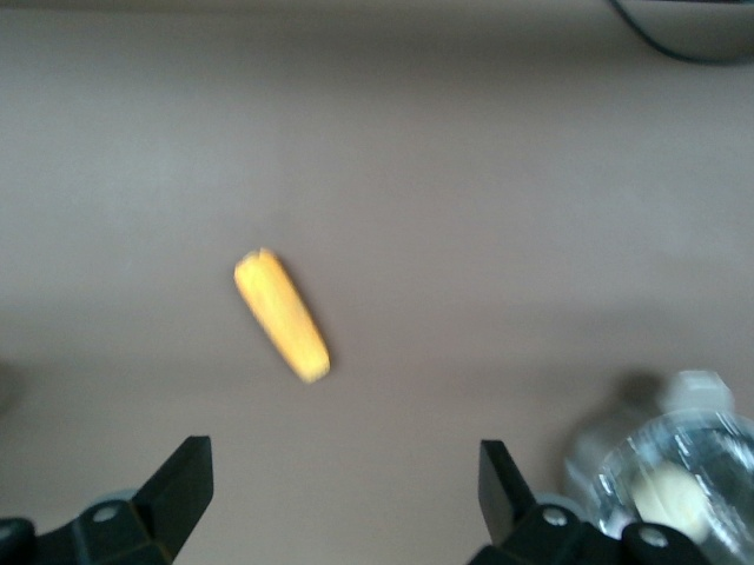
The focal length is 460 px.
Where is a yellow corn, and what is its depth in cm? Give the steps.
Location: (263, 281)
Edge pixels: (246, 255), (321, 377)
Span in the image = √((321 - 246)² + (377 - 255)²) = 143 px
Actual span ≈ 16.4 cm
Distance = focal length · actual span / span in the image = 460 · 16.4 / 143 = 52.8 cm
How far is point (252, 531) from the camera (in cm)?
58.1
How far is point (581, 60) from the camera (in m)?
0.512
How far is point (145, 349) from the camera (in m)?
0.552
